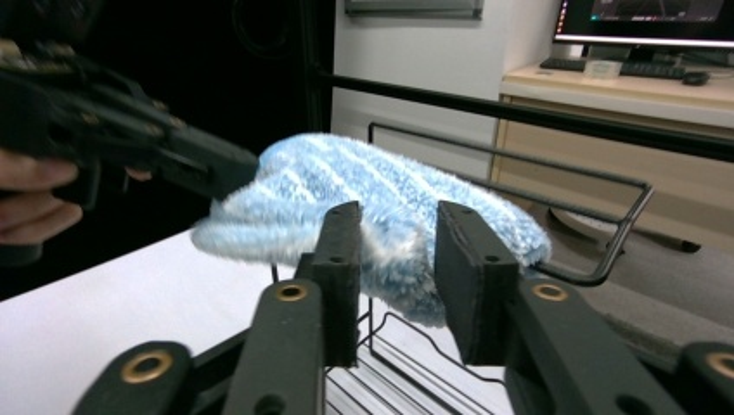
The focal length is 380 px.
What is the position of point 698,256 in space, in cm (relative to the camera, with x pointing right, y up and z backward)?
(141.3, -21.2, -158.7)

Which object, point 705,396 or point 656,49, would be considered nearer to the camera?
point 705,396

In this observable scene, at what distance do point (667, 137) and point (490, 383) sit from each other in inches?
29.24

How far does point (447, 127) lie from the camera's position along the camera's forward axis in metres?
1.51

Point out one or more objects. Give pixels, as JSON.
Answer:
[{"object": "towel", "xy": [381, 215]}]

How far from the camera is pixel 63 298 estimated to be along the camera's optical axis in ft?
1.66

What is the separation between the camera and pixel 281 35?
1539 mm

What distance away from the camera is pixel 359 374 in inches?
15.71

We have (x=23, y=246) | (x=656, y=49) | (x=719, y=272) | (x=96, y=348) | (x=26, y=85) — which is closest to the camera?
(x=26, y=85)

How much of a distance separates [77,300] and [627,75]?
1.58 m

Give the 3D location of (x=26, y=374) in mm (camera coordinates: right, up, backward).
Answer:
(-363, -179, -401)

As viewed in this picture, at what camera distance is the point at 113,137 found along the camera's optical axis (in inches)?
6.13

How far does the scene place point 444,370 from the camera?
1.317 ft

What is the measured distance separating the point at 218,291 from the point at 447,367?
31.6cm

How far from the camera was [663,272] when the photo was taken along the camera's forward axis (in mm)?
1501

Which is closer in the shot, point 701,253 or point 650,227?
point 650,227

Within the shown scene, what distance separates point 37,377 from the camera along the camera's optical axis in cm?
39.7

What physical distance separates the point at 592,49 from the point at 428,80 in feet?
2.36
